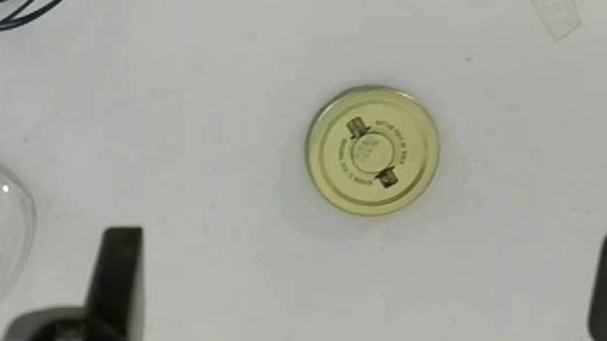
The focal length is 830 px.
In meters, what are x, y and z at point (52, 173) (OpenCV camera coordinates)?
(-0.128, 0.002, 0.413)

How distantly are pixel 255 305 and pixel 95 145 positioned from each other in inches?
4.74

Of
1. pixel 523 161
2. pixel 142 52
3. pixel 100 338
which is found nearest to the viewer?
pixel 100 338

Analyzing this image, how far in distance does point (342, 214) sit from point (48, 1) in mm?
183

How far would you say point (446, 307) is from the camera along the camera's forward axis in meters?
0.46

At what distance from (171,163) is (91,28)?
78 millimetres

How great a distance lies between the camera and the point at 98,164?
415 mm

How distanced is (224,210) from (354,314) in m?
0.09

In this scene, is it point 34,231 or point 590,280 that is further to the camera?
point 590,280

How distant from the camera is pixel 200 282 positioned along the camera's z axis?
438 millimetres

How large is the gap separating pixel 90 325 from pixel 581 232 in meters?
0.38

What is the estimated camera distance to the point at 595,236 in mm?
458

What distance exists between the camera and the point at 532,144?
1.447 ft

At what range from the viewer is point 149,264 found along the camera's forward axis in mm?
432

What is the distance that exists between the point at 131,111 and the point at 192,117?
1.21 inches

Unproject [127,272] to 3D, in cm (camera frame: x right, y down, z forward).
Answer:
(-2.9, 1.7, 13.4)

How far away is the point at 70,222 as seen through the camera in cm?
42.1

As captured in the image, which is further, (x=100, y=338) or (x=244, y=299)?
(x=244, y=299)

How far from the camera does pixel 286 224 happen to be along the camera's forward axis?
0.44m

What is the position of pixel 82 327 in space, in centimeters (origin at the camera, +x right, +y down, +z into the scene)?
(-3.1, 2.2, 11.5)

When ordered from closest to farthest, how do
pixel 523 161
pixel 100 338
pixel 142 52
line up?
1. pixel 100 338
2. pixel 142 52
3. pixel 523 161

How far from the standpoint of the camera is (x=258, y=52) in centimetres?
41.1

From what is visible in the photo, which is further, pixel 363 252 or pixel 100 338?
pixel 363 252
